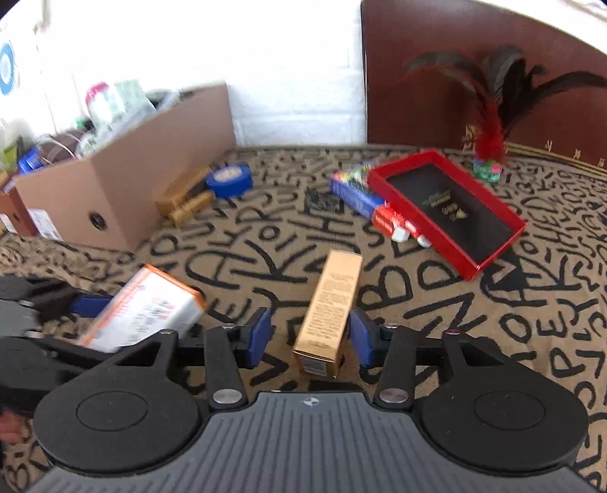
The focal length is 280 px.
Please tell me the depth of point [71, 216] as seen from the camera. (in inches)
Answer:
Approximately 9.7 in
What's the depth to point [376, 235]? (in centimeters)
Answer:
Approximately 25.0 cm
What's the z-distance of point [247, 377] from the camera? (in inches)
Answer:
Approximately 6.4 in
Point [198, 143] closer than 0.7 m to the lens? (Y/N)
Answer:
Y
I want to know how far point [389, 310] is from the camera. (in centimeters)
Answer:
Approximately 19.2 cm
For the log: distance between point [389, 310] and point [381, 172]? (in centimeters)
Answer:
Approximately 13.8 cm
